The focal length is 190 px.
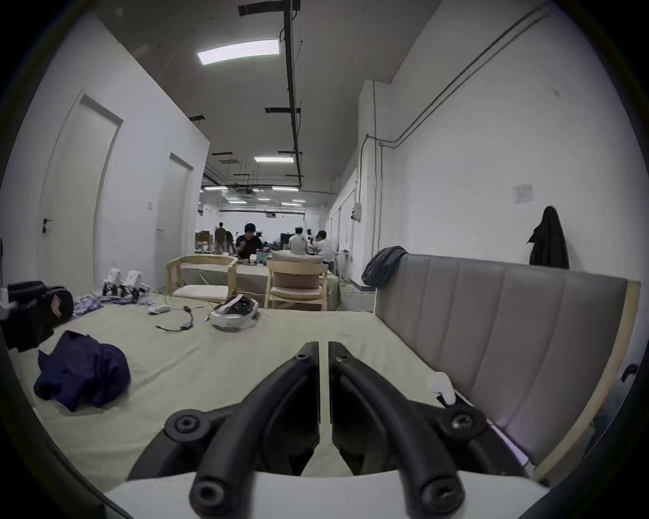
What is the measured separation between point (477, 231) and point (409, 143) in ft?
7.497

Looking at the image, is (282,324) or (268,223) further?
(268,223)

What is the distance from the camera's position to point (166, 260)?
8.527ft

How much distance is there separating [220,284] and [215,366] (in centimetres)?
176.1

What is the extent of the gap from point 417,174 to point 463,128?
4.024 feet

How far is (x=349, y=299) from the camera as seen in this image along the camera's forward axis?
3.281 m

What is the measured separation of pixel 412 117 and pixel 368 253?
2.862m

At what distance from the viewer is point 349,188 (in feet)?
17.355

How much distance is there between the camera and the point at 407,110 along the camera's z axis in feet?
9.289

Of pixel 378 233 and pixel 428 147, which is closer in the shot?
pixel 428 147

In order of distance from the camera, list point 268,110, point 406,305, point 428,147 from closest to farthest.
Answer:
point 406,305 → point 428,147 → point 268,110

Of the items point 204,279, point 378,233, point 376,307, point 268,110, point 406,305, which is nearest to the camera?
point 406,305

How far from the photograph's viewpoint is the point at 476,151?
4.797 feet

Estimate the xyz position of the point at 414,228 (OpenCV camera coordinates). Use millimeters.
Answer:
(1504, -525, 2976)

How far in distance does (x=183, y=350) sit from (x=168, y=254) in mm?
3154

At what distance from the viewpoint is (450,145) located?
188.5 centimetres

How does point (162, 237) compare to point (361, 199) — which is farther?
point (361, 199)

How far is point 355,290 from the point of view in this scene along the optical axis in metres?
4.007

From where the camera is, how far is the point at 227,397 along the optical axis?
35.1cm

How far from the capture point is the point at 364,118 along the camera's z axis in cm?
385.7

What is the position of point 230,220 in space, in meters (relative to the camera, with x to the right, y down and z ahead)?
(-3.538, -1.488, 6.622)

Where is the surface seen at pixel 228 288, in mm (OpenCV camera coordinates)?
(-708, 211, 1302)

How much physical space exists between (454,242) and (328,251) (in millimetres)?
3207
